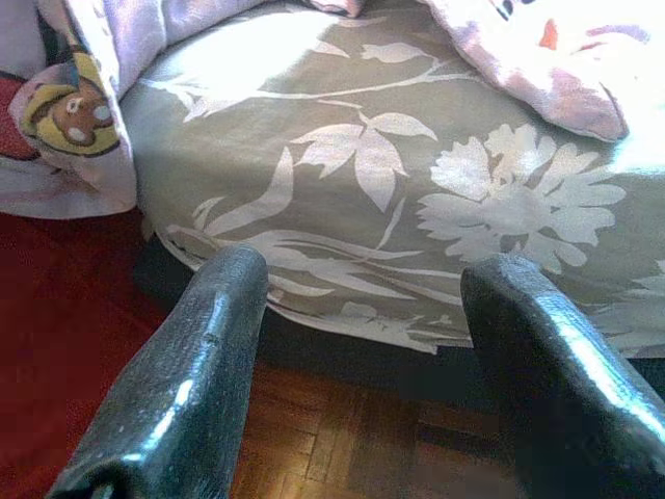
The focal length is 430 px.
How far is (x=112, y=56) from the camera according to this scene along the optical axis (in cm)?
26.6

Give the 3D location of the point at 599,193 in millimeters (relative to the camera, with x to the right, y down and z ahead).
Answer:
(143, -30, 225)

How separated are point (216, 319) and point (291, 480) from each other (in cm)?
56.1

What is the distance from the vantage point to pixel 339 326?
39.2 cm

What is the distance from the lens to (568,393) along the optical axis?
60 millimetres

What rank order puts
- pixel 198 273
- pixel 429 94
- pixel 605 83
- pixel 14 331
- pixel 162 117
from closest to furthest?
pixel 198 273
pixel 605 83
pixel 429 94
pixel 162 117
pixel 14 331

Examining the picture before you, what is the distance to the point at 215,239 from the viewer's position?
13.40 inches

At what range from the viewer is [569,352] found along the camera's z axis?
6.2 centimetres

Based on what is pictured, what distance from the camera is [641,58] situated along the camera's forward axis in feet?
0.75

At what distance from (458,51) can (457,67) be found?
0.01m

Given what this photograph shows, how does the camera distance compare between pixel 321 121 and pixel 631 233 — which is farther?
pixel 321 121

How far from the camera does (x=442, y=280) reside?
0.981 ft

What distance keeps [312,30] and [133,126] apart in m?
0.14

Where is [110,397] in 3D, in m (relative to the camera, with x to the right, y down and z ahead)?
(-0.031, 0.021, 0.058)

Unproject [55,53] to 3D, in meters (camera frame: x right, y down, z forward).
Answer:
(-0.191, -0.134, 0.284)

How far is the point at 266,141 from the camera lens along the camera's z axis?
0.908 ft

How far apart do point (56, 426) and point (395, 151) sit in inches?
18.01

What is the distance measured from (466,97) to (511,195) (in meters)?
0.07

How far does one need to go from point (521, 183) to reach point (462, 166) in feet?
0.11

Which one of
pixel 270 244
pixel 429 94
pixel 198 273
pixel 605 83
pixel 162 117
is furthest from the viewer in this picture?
pixel 270 244

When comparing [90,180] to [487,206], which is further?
[90,180]

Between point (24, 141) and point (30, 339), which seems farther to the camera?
point (30, 339)

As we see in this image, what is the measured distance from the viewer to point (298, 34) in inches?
11.72
